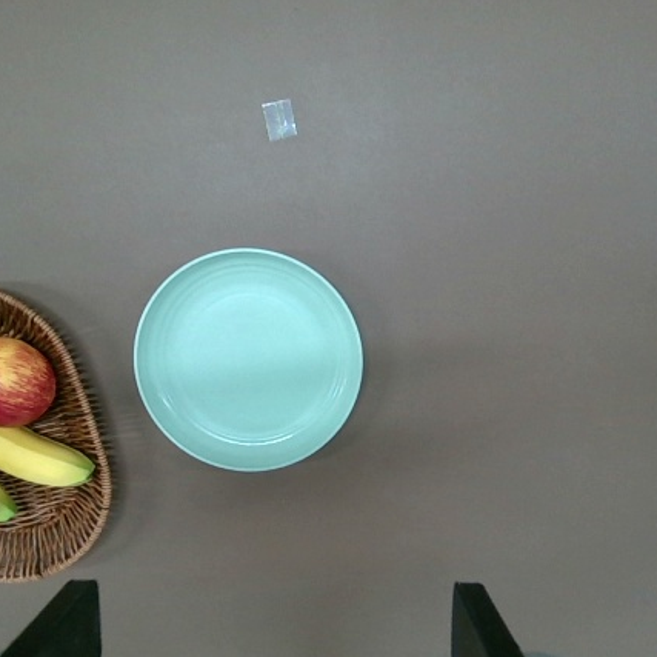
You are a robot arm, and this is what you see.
If the small pale scrap at column 277, row 113 and the red apple at column 5, row 385 traded places, would the small pale scrap at column 277, row 113 end up to the left or right of the red apple at column 5, row 385?
=> Left.
From this camera angle, which side of the red apple at column 5, row 385 should you search to find the small pale scrap at column 277, row 113: right or left?
=> Right.
